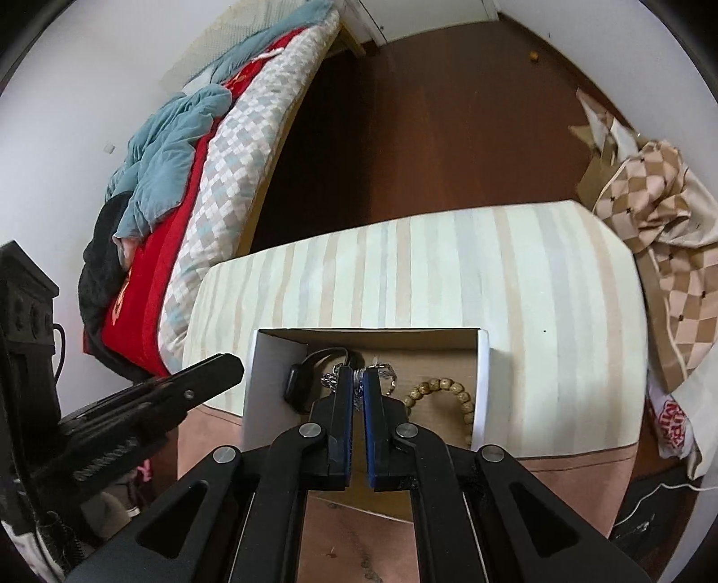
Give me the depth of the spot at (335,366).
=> 23.3 cm
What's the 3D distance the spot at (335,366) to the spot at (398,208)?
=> 70.9 cm
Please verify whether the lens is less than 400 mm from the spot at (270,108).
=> Nope
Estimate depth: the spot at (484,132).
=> 75.6 cm
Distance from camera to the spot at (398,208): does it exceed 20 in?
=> Yep
